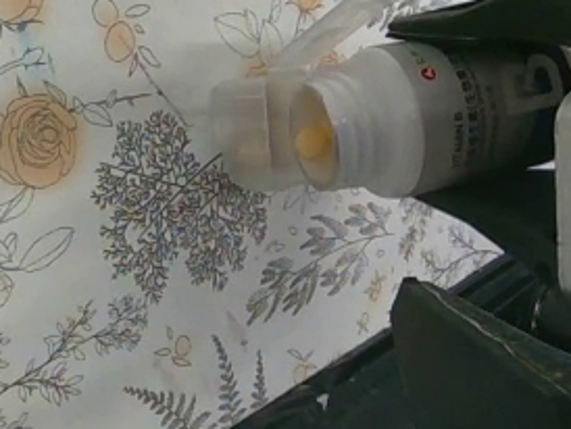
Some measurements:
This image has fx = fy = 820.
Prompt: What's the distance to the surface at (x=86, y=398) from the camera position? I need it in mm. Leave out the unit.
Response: 238

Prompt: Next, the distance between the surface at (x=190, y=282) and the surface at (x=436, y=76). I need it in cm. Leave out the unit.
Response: 10.2

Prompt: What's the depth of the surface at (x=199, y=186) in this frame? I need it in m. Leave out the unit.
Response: 0.274

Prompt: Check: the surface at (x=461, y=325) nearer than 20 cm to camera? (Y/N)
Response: Y.

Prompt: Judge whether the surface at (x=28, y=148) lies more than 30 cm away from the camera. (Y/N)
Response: N.

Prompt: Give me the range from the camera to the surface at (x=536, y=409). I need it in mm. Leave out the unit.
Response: 101

